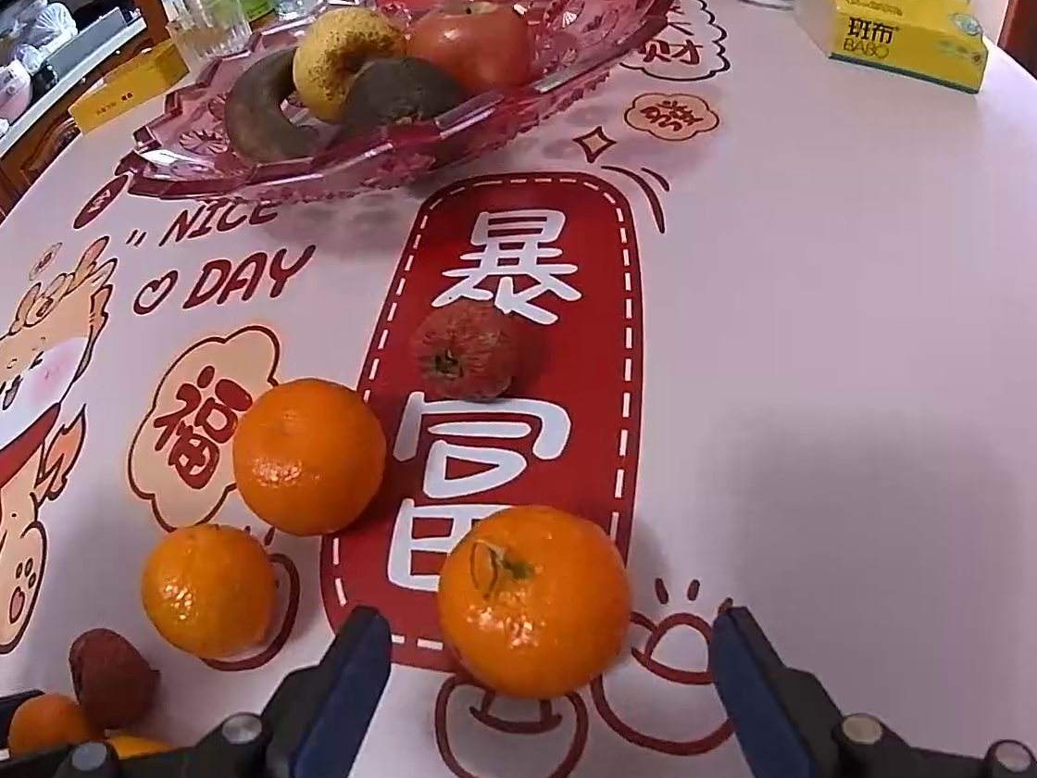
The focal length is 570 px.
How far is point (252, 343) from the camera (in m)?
0.204
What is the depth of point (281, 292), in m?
0.216
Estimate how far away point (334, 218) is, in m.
0.236
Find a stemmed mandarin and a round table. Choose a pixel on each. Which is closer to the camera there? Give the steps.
Stemmed mandarin: pixel (535, 599), depth ≈ 11.3 cm
Round table: pixel (919, 384), depth ≈ 16.6 cm
Comparison: 11.3 < 16.6
Closer to the camera: stemmed mandarin
